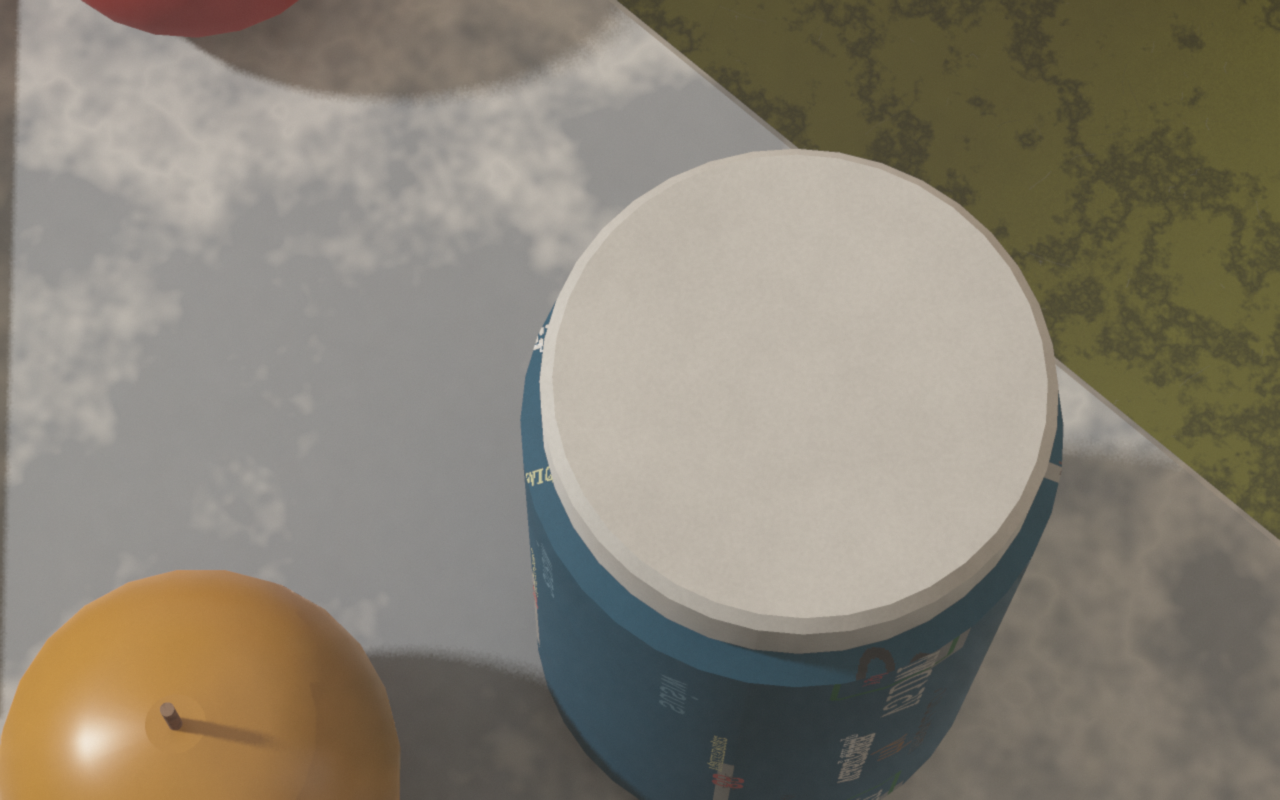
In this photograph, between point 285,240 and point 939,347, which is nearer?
point 939,347

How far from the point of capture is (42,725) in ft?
1.656

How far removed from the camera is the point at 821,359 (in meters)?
0.447

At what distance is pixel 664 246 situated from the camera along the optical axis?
0.454 m

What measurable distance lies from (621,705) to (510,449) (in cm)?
10.3

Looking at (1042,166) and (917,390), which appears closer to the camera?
(917,390)

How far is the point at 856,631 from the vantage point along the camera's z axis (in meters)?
0.435

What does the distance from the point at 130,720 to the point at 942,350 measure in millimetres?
160

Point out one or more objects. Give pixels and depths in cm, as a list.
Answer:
- jar (782, 477): 44.0 cm

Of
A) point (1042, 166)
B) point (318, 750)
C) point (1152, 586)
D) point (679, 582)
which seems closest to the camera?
point (679, 582)

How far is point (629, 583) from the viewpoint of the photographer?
0.443m

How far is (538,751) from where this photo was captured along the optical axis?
1.859 ft

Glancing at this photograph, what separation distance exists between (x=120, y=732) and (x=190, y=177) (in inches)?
6.08

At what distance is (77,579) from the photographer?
57.8cm

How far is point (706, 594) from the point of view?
0.434m

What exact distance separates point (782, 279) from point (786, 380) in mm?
17

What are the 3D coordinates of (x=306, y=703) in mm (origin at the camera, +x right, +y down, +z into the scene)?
(-59, 54, 505)

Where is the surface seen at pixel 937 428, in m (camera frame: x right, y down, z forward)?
(0.047, 0.004, 0.443)
